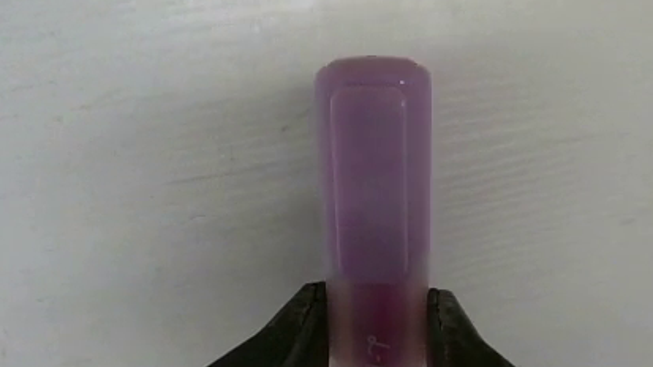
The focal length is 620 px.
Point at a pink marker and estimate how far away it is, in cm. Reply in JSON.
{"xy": [373, 100], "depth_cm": 12.8}
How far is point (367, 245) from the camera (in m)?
0.136
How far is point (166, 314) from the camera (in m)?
0.177
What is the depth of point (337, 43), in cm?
15.9
